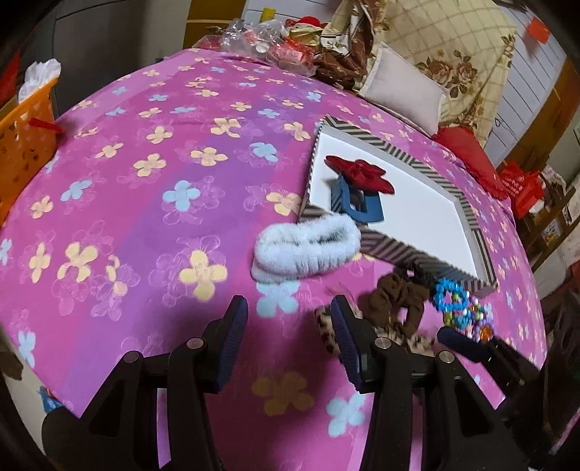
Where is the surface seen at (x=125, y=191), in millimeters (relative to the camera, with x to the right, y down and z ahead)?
(-173, -54, 183)

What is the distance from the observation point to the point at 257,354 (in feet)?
0.48

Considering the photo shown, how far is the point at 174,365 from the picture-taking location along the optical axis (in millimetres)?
62

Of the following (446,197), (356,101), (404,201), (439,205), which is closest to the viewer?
(404,201)

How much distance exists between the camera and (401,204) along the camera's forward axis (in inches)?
11.85

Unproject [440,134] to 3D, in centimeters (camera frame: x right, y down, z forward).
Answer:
(66.0, -48.0, 73.4)

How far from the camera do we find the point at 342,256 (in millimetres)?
164

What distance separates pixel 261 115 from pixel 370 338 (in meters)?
0.37

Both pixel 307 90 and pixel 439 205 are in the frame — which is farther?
pixel 307 90

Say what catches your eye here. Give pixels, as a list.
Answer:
- pale blue fluffy band (308,250)

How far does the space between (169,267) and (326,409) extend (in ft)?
0.55

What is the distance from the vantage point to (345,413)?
135 mm

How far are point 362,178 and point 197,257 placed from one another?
18.6cm

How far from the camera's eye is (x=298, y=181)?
0.26m

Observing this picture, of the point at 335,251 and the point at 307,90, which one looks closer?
the point at 335,251

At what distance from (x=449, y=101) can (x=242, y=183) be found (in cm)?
119.9

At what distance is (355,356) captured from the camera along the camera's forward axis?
76mm

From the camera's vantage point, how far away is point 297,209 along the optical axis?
0.23 metres
